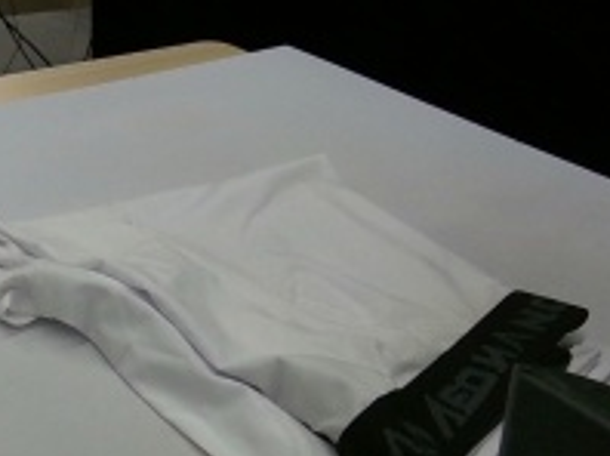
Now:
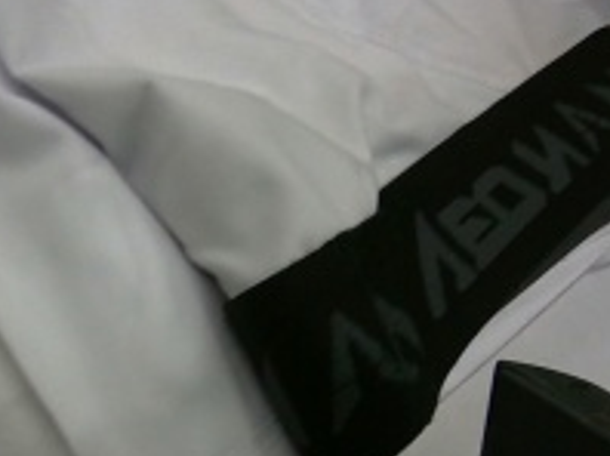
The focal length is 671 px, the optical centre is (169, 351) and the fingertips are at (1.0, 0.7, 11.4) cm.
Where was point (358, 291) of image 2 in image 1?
[394, 418]
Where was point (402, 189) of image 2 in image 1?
[414, 386]
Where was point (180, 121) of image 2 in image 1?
[295, 371]
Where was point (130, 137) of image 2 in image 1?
[275, 383]
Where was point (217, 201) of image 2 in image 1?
[320, 400]
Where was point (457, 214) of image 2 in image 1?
[449, 393]
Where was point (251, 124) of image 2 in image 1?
[327, 366]
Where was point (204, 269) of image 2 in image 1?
[321, 433]
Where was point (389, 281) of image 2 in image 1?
[410, 415]
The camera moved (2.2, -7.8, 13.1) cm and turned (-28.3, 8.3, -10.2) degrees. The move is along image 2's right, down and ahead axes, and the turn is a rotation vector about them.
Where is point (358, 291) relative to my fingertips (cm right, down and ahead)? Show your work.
Same point in image 1: (394, 418)
Lens distortion: small
Without the rotation = (394, 418) rotated by (28.3, -8.3, 10.2) degrees = (314, 110)
Shift in y = 110 - 291 = -181 px
Pixels from centre = 110 - 351 = -241 px
Depth = (focal length * move down - pixels from centre * move ahead) / shift = (671 * (-7.8) - (-241) * 13.1) / (-181) = (-5233.8 - (-3157.1)) / (-181) = -2076.7 / (-181) = 11.5 cm
Right of the camera = (x - centre x) * depth / focal length = (358 - 169) * 11.5 / 671 = 3.2 cm
Down from the camera = (y - centre y) * depth / focal length = (291 - 351) * 11.5 / 671 = -1.0 cm
Offset = (right, down, depth) - fingertips = (3.2, -1.0, 11.5) - (1.0, 0.7, 11.4) = (2.2, -1.7, 0.1) cm
Would the fingertips close on that exact spot? maybe
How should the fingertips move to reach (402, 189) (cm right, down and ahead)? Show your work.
Same point in image 1: (414, 386)
Lens distortion: small
Without the rotation = (414, 386) rotated by (28.3, -8.3, 10.2) degrees = (344, 80)
Shift in y = 80 - 189 = -109 px
Pixels from centre = 80 - 351 = -271 px
Depth = (focal length * move down - pixels from centre * move ahead) / shift = (671 * (-7.8) - (-271) * 13.1) / (-109) = (-5233.8 - (-3550.1)) / (-109) = -1683.7 / (-109) = 15.4 cm
Right of the camera = (x - centre x) * depth / focal length = (402 - 169) * 15.4 / 671 = 5.3 cm
Down from the camera = (y - centre y) * depth / focal length = (189 - 351) * 15.4 / 671 = -3.7 cm
Offset = (right, down, depth) - fingertips = (5.3, -3.7, 15.4) - (1.0, 0.7, 11.4) = (4.3, -4.4, 4.0) cm
Would the fingertips close on that exact spot? no
